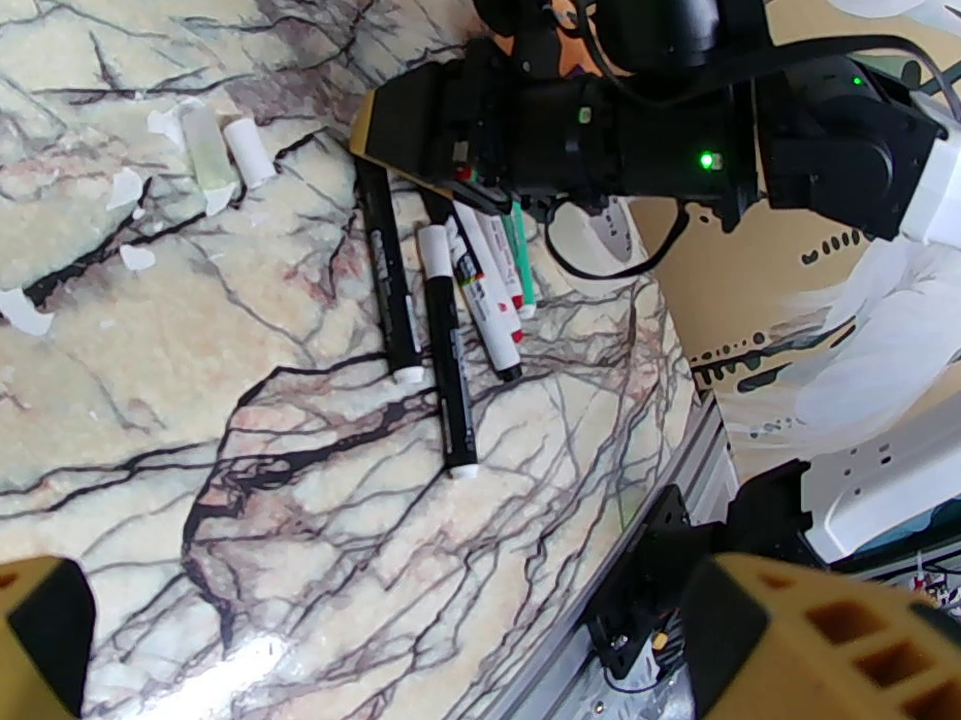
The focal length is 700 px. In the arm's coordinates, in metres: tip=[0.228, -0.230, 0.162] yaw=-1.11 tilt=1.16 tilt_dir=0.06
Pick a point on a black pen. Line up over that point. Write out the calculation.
Black pen: at (439, 289)
Where the gripper would land: (42, 582)
Gap right in the image ~ 0.188 m
Gap up in the image ~ 0.175 m
Image right, in the arm's axes = (cos(yaw), sin(yaw)) = (cos(-1.11), sin(-1.11)) = (0.445, -0.896)
Image up, in the arm's axes = (-sin(yaw), cos(yaw)) = (0.896, 0.445)
Move = gap right * image right + gap up * image up = 0.188 * (0.445, -0.896) + 0.175 * (0.896, 0.445) = (0.240, -0.091) m
Goal = tip + move = (0.228, -0.230) + (0.240, -0.091) = (0.468, -0.321) m
Length of the move = sqrt(0.240**2 + (-0.091)**2) = 0.257 m
Lined up before moving (within 0.02 m)? 0.257 >= 0.02, so no
